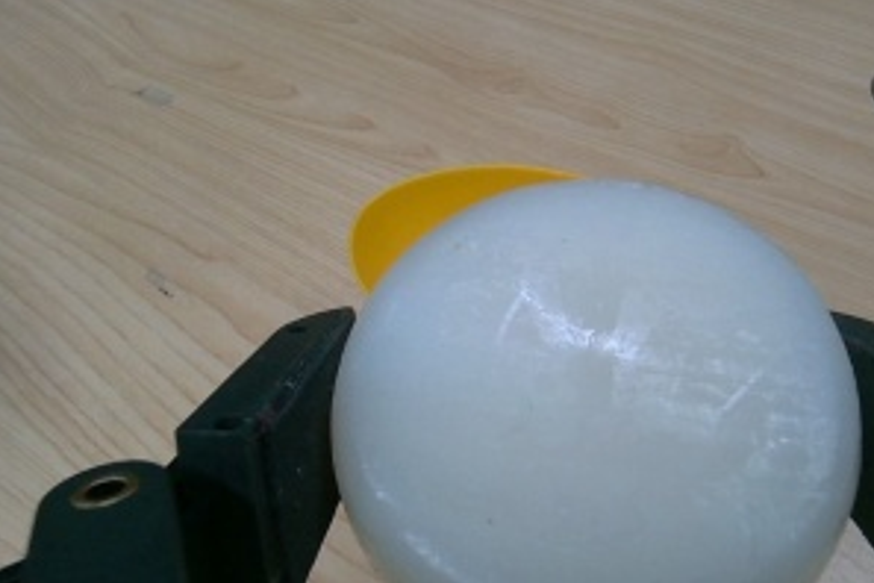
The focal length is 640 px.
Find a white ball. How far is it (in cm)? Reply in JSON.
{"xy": [598, 413], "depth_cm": 7.2}
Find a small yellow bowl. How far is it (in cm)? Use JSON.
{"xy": [434, 195], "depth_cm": 19.5}
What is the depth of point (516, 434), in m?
0.072
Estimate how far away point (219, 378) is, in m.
0.220
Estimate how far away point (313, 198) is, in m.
0.268
